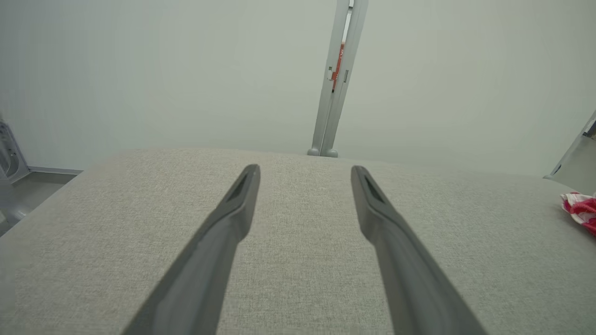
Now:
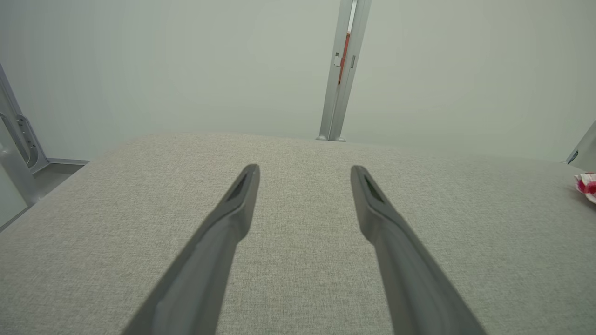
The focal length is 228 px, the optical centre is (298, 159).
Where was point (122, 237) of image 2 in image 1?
[106, 269]
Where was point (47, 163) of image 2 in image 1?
[28, 171]
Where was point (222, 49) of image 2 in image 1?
[215, 60]
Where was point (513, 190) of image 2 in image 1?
[502, 210]
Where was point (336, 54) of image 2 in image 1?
[329, 68]
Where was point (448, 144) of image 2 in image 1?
[437, 158]
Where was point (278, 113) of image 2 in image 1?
[271, 125]
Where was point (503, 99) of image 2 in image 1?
[490, 115]
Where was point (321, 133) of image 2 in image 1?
[313, 145]
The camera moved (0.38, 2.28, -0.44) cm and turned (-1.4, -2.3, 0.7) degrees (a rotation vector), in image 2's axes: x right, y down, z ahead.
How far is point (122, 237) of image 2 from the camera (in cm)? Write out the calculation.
Match in image 1: (106, 269)
Lens distortion: too large to triangulate
Estimated depth ~ 22.1 cm
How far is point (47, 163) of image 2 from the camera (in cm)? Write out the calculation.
Match in image 1: (28, 171)
Lens distortion: too large to triangulate
Estimated depth ~ 80.9 cm
